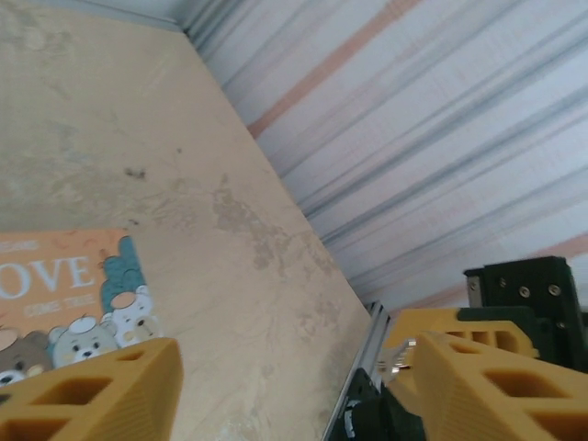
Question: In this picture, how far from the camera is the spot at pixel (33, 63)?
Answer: About 17 inches.

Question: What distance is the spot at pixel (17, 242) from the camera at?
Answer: It's about 10 inches away.

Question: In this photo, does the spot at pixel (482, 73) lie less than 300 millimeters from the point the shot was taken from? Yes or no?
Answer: No.

